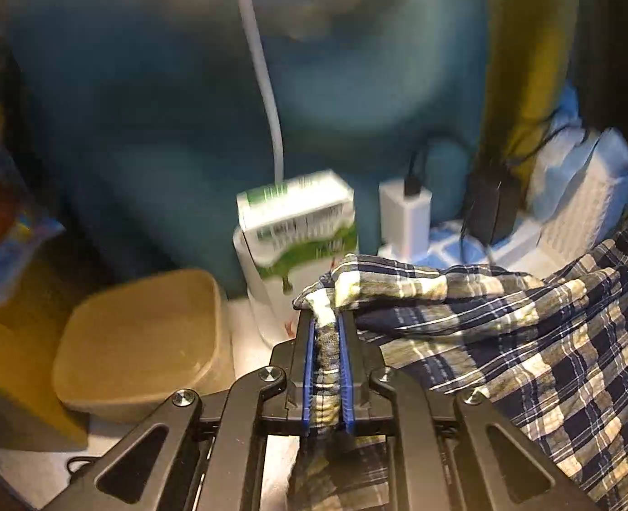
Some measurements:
**Question:** Estimate the real-world distance between the green-and-white carton located at column 298, row 230 and the tan plastic tub located at column 139, row 344. I need it in inches. Leave out the unit.
**Answer:** 5.6

**Question:** How far does the camera sit from the green-and-white carton located at column 298, row 230, in inches? Leave out the unit.
**Answer:** 6.2

**Question:** Check whether the distance from the camera to the tan plastic tub located at column 139, row 344 is below 3 in. (yes/no)
**Answer:** No.

**Question:** Depth to the spot at pixel column 261, row 204, please. I need it in inches. Leave out the unit.
**Answer:** 6.4

**Question:** Using depth, how far is the white charger located at column 405, row 217 from the spot at pixel column 404, row 64, in inches? Leave out the unit.
**Answer:** 4.7

**Question:** distance from the spot at pixel column 226, row 378 to the spot at pixel column 433, row 257, in inches? Leave out the unit.
**Answer:** 7.7

**Question:** Estimate the real-world distance between the spot at pixel column 533, row 249 and the spot at pixel column 334, row 7. I need it in inches. Leave out the unit.
**Answer:** 12.0

